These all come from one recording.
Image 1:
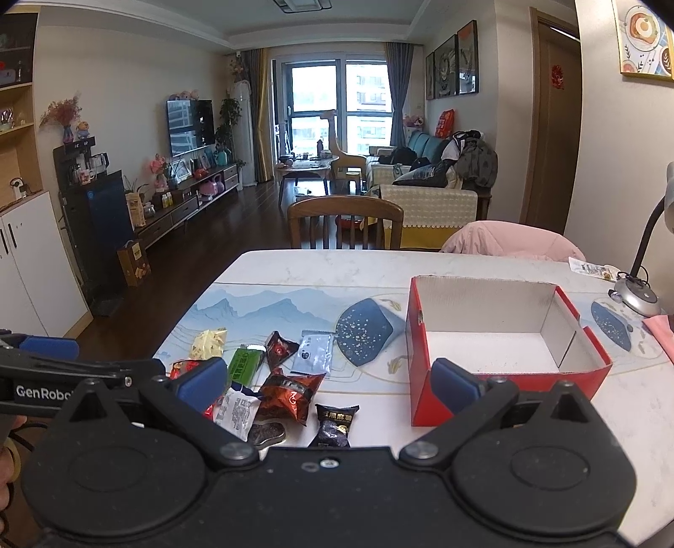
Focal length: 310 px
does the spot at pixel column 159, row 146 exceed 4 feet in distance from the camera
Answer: Yes
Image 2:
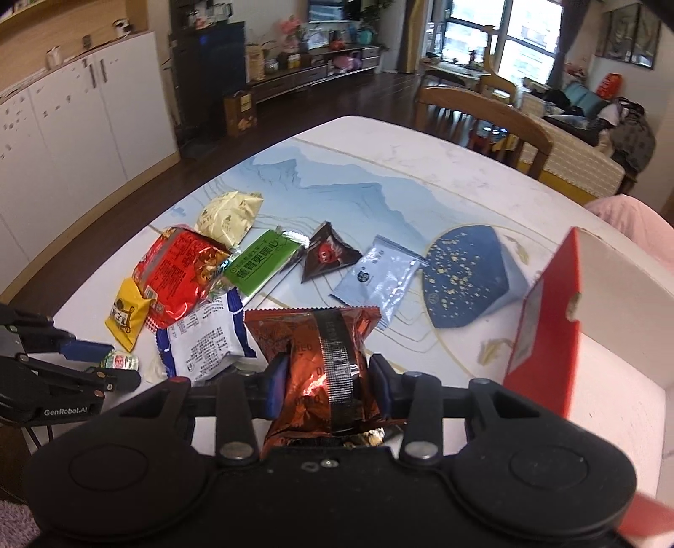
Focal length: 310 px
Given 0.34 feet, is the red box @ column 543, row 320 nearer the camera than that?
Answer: No
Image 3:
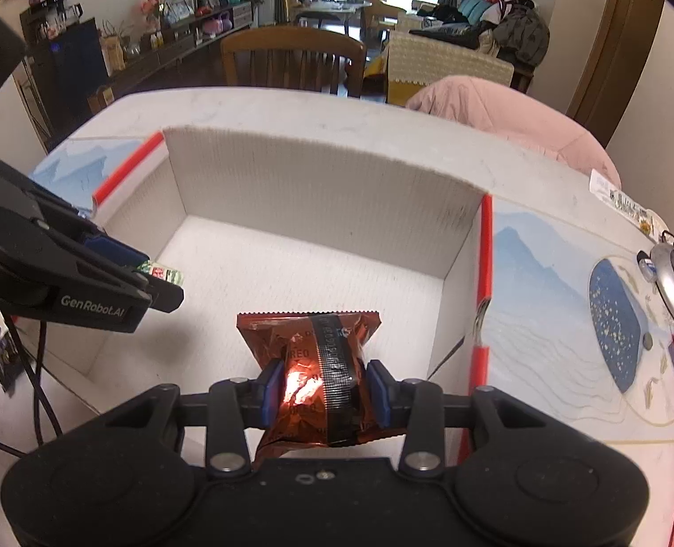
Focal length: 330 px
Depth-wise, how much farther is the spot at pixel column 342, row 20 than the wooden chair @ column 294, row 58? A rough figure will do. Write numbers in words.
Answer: Six feet
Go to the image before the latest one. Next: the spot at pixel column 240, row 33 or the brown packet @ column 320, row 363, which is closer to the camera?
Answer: The brown packet @ column 320, row 363
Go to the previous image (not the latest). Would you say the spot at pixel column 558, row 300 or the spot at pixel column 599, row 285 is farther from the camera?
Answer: The spot at pixel column 599, row 285
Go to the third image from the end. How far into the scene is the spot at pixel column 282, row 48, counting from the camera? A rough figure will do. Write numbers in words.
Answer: Thirteen feet
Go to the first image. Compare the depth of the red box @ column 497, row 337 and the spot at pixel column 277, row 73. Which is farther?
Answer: The spot at pixel column 277, row 73
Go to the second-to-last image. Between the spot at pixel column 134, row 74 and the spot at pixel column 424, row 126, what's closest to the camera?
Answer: The spot at pixel column 424, row 126
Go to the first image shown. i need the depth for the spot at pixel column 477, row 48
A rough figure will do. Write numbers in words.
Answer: Six feet
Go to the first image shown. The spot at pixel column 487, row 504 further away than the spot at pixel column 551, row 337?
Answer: No
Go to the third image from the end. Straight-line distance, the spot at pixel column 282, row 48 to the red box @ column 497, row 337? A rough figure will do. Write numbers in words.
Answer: Eighteen feet
